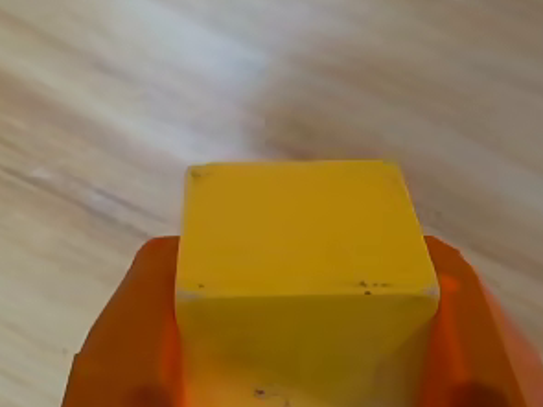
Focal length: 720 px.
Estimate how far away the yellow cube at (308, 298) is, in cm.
11.6
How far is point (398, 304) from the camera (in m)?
0.117
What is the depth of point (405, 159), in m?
0.198
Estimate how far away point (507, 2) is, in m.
0.180
